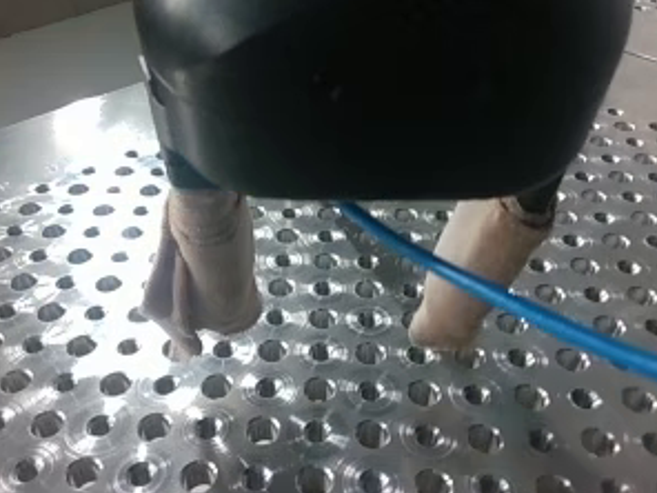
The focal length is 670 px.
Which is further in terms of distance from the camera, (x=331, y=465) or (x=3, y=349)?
(x=3, y=349)

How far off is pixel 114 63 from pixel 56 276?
209mm

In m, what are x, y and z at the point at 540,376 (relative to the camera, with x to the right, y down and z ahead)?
(0.058, 0.036, 0.187)

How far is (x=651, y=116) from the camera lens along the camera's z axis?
0.310 metres

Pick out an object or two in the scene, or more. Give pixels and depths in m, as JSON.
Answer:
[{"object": "perforated bench", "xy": [52, 420], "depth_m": 0.175}]

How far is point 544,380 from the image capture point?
186 millimetres

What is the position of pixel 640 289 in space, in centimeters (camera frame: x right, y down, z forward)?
(9.8, 1.4, 21.6)

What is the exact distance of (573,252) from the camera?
0.232 meters

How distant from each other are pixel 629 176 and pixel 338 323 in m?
0.142

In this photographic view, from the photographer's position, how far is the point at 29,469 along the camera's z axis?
0.537 feet

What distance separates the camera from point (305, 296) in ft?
0.704

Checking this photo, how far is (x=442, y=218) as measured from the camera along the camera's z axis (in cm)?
24.8

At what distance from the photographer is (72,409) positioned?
17.9 cm

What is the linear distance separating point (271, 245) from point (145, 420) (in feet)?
0.267

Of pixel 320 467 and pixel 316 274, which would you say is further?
pixel 316 274

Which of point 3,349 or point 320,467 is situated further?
point 3,349

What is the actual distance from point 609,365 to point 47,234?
191 millimetres

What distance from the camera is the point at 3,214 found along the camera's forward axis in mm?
252
